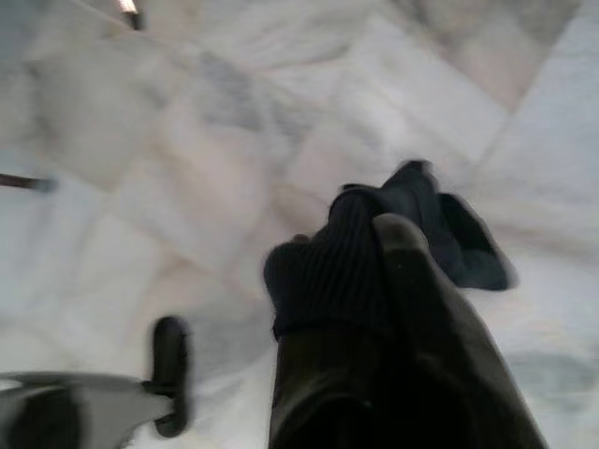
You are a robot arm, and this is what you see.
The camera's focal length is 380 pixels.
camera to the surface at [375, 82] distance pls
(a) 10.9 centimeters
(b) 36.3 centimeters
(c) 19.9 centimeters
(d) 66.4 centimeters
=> (d) 66.4 centimeters
